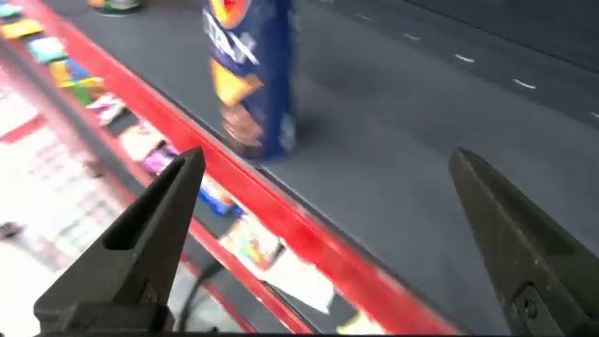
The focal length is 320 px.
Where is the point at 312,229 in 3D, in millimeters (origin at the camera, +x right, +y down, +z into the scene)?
(11, 50, 260)

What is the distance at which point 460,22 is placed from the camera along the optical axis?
38.7cm

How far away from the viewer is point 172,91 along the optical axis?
1.170 feet

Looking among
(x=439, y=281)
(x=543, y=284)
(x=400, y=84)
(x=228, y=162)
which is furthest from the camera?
(x=400, y=84)

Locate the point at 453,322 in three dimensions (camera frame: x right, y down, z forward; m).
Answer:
(0.105, 0.106, 0.215)

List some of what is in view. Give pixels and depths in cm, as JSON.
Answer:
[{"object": "blue can", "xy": [253, 73], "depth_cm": 21.3}]

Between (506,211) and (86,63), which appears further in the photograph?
(86,63)

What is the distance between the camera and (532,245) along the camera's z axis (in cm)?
8.0

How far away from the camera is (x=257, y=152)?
0.28 meters

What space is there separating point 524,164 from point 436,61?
17.9cm

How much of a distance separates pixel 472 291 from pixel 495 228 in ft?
0.55

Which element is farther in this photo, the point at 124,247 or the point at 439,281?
the point at 439,281

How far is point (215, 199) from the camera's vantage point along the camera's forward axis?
0.72 m

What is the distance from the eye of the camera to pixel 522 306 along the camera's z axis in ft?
0.27

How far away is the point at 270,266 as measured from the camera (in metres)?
0.65

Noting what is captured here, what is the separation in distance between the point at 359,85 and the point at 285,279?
1.377ft

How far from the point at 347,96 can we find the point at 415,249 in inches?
7.51

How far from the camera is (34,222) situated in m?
1.25
